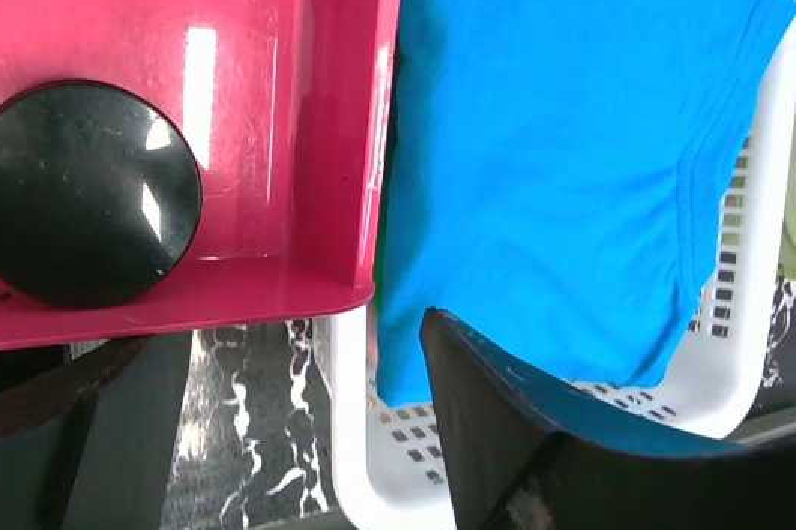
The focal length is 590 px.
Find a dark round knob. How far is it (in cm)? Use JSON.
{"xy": [83, 185], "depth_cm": 11.3}
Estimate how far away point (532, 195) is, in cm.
24.2
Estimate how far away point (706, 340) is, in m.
0.328
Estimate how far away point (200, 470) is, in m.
0.299
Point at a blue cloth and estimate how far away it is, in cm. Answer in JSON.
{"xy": [590, 35], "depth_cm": 24.7}
